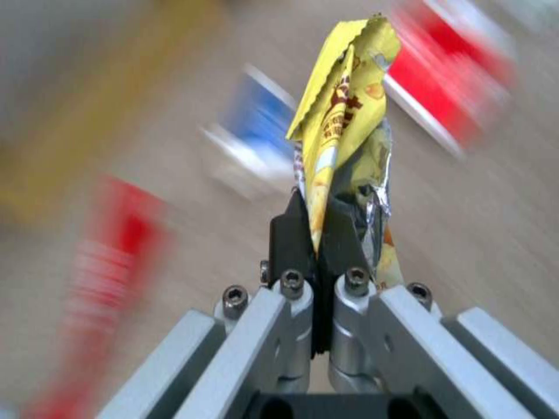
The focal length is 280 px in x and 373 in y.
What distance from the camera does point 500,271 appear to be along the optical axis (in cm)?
31.5

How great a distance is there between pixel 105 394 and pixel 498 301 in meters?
0.49

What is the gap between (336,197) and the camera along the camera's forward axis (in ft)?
0.45

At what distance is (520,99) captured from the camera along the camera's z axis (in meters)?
0.42

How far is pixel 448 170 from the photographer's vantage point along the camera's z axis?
39.6 cm

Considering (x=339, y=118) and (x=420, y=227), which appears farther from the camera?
(x=420, y=227)

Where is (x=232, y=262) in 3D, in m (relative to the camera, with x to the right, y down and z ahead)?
(-0.073, 0.060, 0.429)

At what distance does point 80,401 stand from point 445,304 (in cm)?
48.6

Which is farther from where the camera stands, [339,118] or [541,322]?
[541,322]

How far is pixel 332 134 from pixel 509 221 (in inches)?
13.33

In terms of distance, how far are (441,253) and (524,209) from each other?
0.349 ft

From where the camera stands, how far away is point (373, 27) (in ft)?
0.42

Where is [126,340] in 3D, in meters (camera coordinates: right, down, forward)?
(-0.230, 0.147, 0.418)

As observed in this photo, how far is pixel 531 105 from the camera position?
0.41 meters

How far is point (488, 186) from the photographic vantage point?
0.37 metres

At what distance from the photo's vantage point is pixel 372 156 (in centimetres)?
14.0

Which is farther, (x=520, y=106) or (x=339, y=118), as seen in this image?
(x=520, y=106)

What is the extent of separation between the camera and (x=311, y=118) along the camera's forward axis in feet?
0.44

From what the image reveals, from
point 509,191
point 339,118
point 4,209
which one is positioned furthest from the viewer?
point 4,209

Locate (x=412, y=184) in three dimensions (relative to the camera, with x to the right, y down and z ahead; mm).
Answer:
(186, -27, 397)

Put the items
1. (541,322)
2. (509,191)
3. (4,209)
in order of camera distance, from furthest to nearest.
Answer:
(4,209) → (509,191) → (541,322)

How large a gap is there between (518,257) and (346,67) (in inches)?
12.65

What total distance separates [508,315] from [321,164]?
0.30 m
